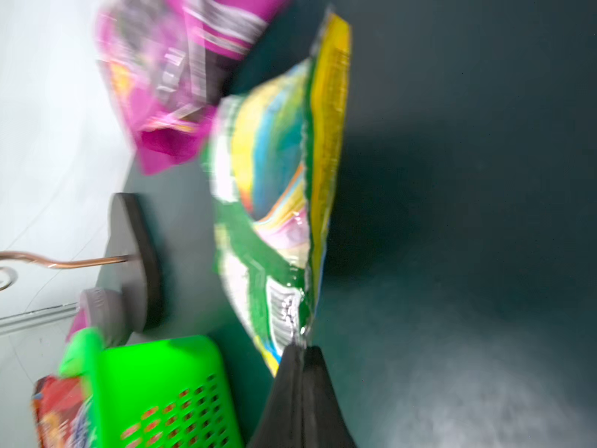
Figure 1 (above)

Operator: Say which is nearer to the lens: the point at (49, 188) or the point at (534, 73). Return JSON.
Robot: {"estimate": "point at (534, 73)"}
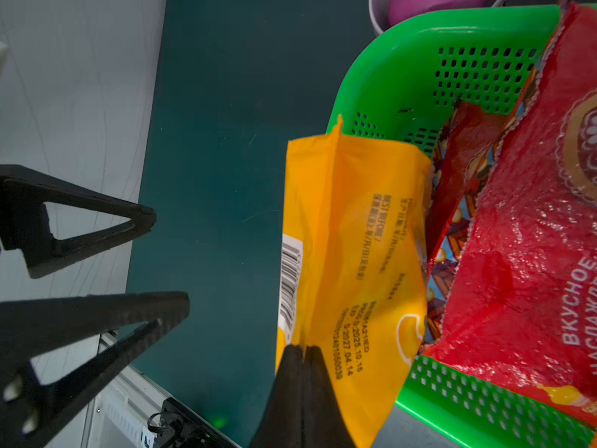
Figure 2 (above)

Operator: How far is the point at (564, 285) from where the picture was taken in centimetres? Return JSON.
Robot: {"estimate_cm": 15.5}
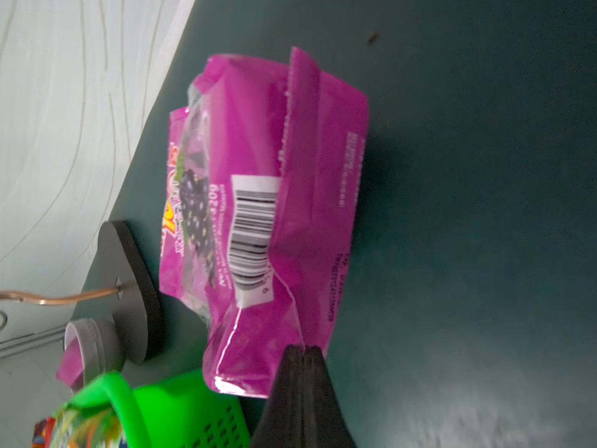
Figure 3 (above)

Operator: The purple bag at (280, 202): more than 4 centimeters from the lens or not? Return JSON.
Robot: {"estimate": true}
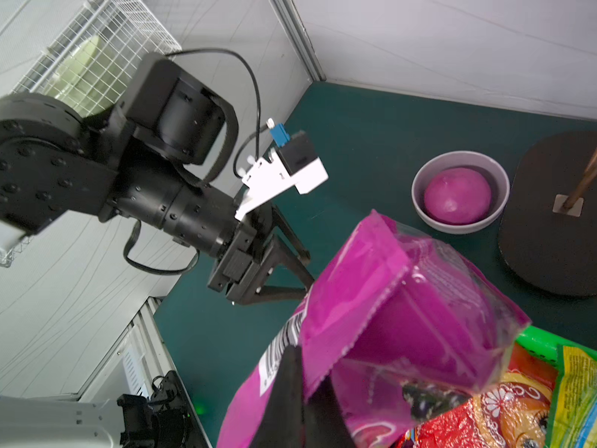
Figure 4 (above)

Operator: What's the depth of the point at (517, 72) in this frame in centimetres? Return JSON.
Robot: {"estimate_cm": 38.7}
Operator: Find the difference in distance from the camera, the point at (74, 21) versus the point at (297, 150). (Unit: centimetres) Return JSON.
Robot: {"estimate_cm": 16.8}
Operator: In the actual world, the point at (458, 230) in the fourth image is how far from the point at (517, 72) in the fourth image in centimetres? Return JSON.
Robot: {"estimate_cm": 25.8}
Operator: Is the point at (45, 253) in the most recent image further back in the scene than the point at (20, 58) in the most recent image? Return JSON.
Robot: {"estimate": true}
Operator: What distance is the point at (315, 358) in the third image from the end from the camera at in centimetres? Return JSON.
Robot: {"estimate_cm": 7.6}
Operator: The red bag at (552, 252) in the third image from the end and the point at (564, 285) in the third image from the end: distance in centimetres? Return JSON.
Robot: {"estimate_cm": 1.9}
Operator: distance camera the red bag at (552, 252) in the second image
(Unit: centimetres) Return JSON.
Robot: {"estimate_cm": 15.6}
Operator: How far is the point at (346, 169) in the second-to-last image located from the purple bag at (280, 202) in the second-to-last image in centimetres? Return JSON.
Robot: {"estimate_cm": 3.4}
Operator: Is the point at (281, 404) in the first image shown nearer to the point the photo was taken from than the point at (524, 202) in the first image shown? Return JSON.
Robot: {"estimate": true}
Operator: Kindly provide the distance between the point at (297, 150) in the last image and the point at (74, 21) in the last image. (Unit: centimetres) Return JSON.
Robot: {"estimate_cm": 44.8}
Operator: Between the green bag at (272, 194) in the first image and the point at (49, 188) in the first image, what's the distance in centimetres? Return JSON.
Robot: {"estimate_cm": 54.1}
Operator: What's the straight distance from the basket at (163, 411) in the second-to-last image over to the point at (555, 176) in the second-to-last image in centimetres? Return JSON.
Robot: {"estimate_cm": 27.6}
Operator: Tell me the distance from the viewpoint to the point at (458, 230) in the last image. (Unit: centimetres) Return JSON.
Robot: {"estimate_cm": 34.6}
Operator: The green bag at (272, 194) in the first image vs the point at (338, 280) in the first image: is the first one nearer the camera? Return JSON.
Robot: {"estimate": true}
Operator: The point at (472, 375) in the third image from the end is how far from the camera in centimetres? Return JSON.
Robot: {"estimate_cm": 16.7}
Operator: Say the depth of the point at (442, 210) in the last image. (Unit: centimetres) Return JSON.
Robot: {"estimate_cm": 35.7}
